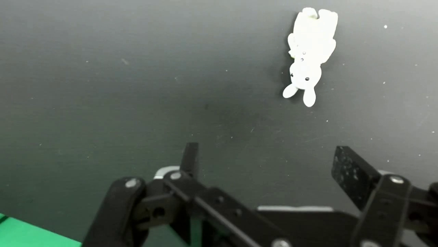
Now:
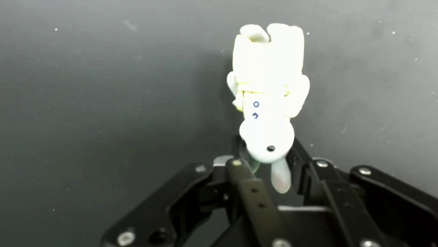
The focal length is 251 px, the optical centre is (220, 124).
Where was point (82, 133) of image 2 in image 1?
[101, 117]
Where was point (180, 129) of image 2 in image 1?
[153, 119]
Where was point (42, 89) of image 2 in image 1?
[80, 92]
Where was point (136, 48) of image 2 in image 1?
[127, 73]
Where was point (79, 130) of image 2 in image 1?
[100, 115]
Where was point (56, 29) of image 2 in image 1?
[86, 61]
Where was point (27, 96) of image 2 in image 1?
[73, 95]
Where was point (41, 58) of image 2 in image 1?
[80, 76]
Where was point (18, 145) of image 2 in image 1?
[70, 120]
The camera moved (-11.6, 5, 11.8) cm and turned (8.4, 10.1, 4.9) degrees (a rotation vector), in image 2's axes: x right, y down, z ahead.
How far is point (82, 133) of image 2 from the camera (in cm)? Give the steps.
Same point in image 1: (101, 117)
Lens distortion: small
Without the rotation = (101, 117) rotated by (-8.4, -10.1, -4.9) degrees = (41, 169)
Parallax in x = 41 - 82 = -41 px
Pixels from centre = 41 - 220 = -179 px
Depth = (focal length * move right - pixels from centre * move ahead) / parallax = (251 * (-11.6) - (-179) * 11.8) / (-41) = (-2911.6 - (-2112.2)) / (-41) = -799.4 / (-41) = 19.5 cm
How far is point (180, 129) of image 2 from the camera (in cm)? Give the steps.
Same point in image 1: (153, 119)
Lens distortion: small
Without the rotation = (153, 119) rotated by (-8.4, -10.1, -4.9) degrees = (103, 165)
Parallax in x = 103 - 180 = -77 px
Pixels from centre = 103 - 220 = -117 px
Depth = (focal length * move right - pixels from centre * move ahead) / parallax = (251 * (-11.6) - (-117) * 11.8) / (-77) = (-2911.6 - (-1380.6)) / (-77) = -1531 / (-77) = 19.9 cm
